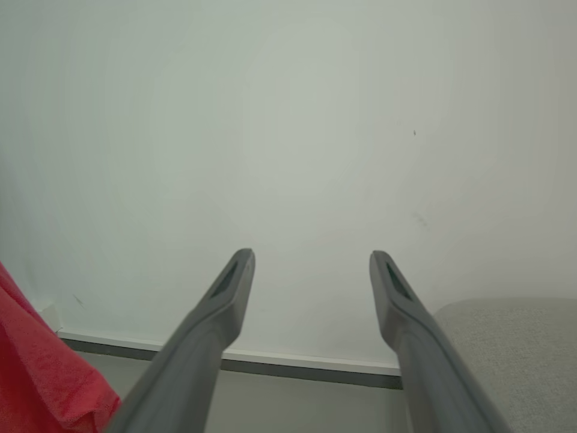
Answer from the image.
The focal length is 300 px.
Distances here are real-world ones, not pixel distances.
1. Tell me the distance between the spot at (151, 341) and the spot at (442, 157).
Around 873 mm
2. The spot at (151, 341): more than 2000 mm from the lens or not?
No
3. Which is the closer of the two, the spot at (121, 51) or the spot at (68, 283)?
The spot at (121, 51)
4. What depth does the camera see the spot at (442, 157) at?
Around 520 mm
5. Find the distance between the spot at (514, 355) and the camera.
Around 302 mm
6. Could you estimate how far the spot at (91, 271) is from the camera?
Around 816 mm
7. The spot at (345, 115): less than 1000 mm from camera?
Yes
